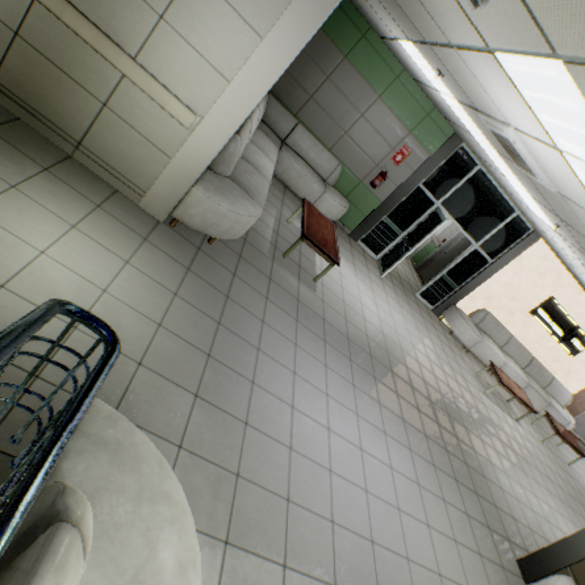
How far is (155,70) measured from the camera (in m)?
4.10

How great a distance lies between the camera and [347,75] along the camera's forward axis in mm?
8485

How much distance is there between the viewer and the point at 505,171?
22.2ft

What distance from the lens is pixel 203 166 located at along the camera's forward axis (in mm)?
4507

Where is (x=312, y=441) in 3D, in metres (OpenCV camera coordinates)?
(0.21, 1.45, 4.07)

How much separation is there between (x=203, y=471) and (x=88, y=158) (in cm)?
333

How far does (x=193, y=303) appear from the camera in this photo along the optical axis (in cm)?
427

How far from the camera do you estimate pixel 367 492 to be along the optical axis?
4103mm

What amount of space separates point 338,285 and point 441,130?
14.4ft

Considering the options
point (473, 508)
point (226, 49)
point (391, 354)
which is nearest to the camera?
point (226, 49)

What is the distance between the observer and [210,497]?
293cm

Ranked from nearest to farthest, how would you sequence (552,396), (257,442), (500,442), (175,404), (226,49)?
(175,404)
(257,442)
(226,49)
(500,442)
(552,396)

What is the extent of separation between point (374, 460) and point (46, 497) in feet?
12.4

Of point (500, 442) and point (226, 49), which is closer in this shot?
point (226, 49)

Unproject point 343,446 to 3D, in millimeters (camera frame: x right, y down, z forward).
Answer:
(558, 1625, 4351)

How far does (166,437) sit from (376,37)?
26.9 ft

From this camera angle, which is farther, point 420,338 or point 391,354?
point 420,338

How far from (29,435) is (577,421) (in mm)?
15892

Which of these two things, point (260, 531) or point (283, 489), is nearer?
point (260, 531)

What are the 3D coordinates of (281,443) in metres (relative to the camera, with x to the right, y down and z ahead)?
(-0.08, 1.36, 3.76)

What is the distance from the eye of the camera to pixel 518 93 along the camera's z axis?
3129 millimetres

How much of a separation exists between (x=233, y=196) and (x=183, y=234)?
72cm

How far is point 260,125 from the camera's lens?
333 inches
